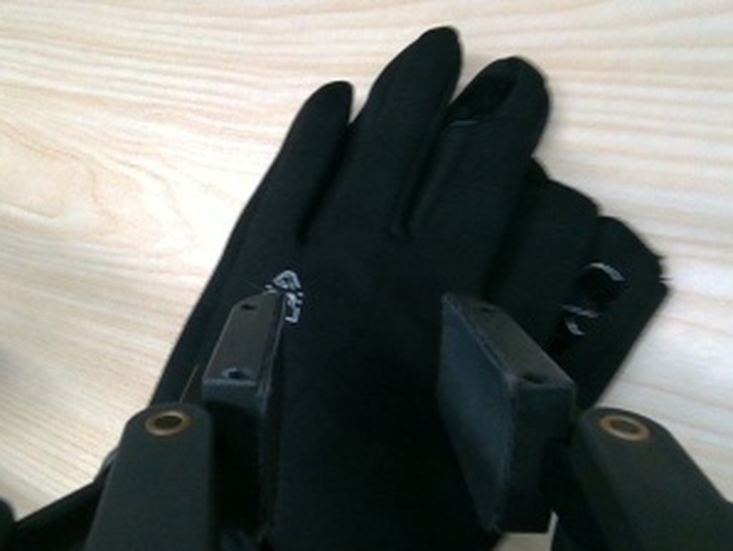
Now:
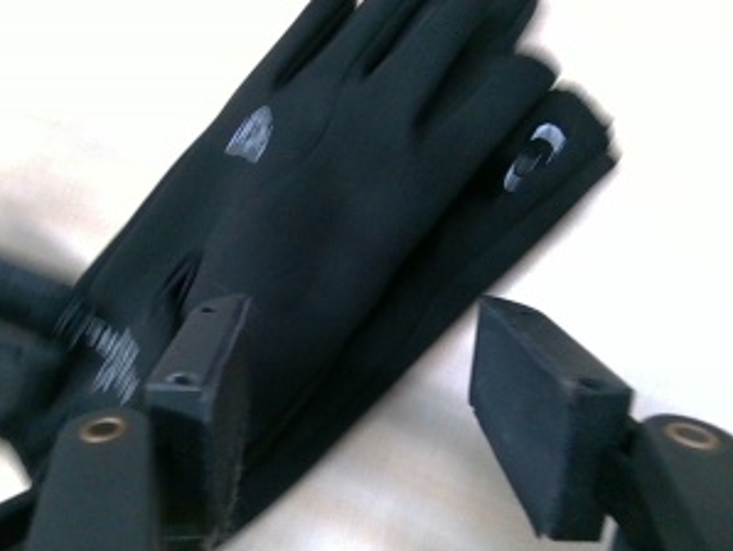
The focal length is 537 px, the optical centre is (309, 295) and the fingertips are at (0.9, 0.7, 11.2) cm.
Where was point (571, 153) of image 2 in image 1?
[633, 289]
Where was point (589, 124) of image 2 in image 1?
[642, 256]
